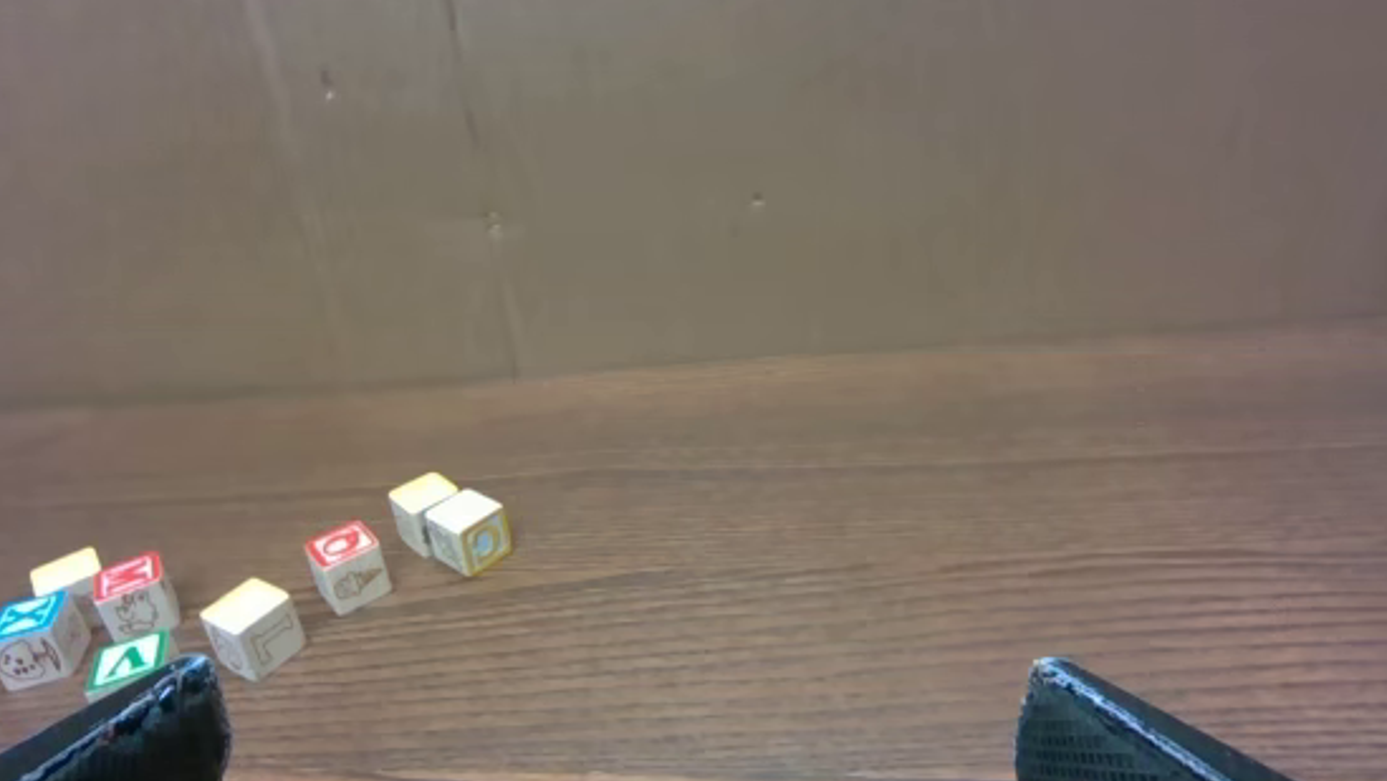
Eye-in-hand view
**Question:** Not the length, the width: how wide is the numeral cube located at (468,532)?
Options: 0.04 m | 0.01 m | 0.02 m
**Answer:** 0.04 m

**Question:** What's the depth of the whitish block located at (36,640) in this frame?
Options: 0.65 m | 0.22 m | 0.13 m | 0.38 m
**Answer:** 0.38 m

